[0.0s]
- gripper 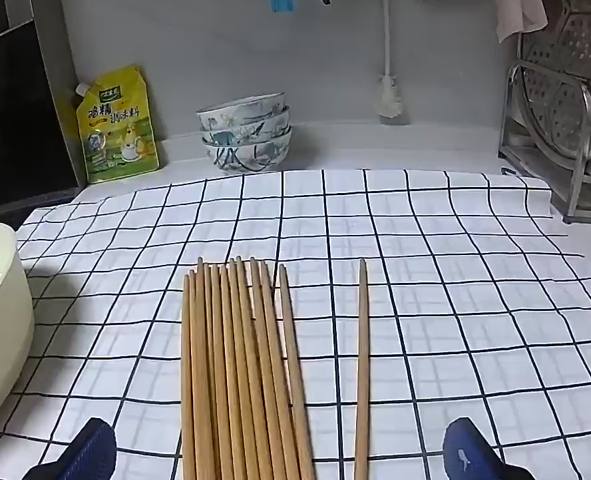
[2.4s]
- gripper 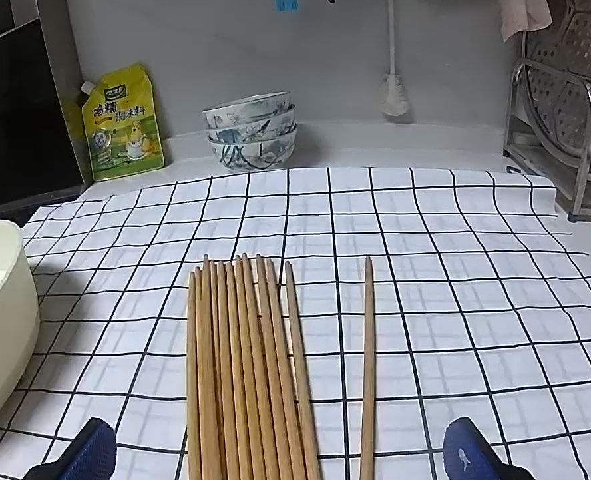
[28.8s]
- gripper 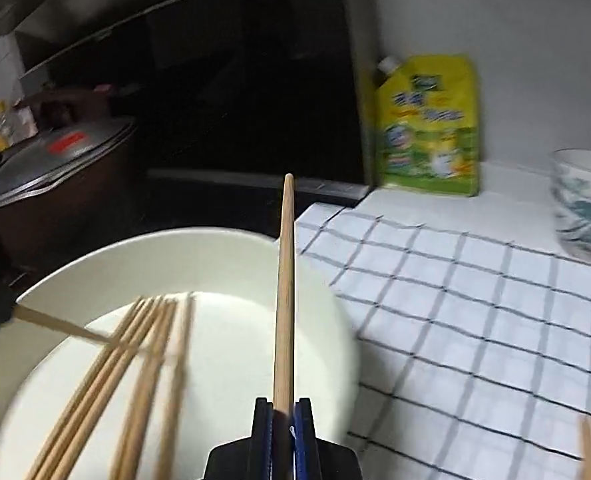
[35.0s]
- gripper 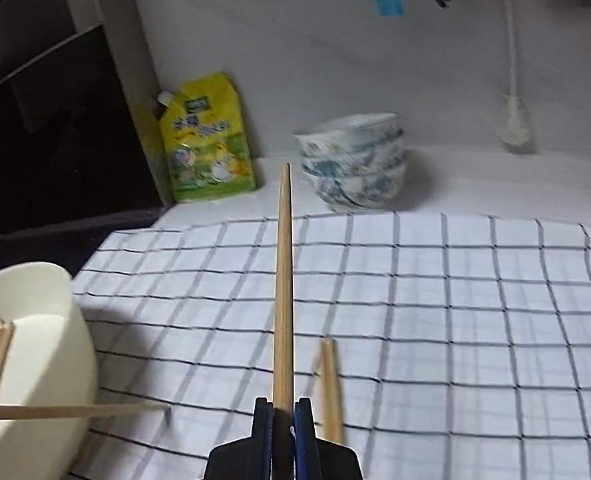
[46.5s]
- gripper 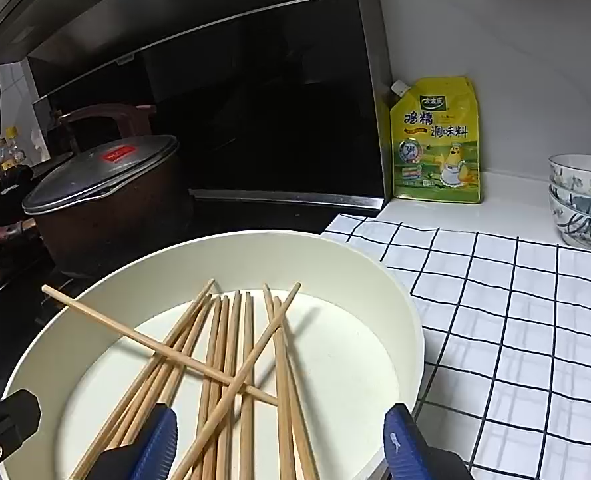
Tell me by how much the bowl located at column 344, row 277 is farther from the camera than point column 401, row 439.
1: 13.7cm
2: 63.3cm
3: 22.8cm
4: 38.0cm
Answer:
3
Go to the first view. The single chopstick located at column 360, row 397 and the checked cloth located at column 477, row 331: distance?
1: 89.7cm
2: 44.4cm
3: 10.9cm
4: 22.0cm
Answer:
3
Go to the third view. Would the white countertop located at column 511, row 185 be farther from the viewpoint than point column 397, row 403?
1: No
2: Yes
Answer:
2
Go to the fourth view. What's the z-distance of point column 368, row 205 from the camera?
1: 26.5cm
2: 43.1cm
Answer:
2
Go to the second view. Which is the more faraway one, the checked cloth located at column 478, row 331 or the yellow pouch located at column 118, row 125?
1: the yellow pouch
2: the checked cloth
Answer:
1
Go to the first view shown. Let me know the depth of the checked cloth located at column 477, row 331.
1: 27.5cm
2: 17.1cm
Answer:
1
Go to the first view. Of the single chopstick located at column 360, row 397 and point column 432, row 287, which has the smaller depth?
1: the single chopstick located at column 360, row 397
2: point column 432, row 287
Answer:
1
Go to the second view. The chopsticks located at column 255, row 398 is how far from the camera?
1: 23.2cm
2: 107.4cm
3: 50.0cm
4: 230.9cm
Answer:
1
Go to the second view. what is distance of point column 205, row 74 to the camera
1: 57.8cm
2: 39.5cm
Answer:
1
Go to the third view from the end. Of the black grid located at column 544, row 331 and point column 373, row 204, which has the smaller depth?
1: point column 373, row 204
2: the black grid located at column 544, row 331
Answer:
2
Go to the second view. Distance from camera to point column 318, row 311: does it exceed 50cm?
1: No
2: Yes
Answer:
1
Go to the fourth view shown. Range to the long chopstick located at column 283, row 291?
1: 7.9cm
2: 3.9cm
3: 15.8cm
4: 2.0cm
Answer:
3
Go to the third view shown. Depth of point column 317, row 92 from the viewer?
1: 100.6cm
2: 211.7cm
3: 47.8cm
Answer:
3
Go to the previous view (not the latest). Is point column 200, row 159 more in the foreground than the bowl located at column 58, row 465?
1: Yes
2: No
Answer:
2
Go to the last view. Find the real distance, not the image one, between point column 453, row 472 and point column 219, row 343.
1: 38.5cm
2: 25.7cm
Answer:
2
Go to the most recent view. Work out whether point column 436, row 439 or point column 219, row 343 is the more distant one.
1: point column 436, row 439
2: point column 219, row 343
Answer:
2
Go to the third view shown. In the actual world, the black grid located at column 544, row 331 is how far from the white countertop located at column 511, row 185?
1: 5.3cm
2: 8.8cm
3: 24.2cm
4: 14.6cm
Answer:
3
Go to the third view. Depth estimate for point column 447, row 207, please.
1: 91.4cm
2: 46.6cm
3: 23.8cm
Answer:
2
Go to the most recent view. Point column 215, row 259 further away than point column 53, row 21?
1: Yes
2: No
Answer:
2
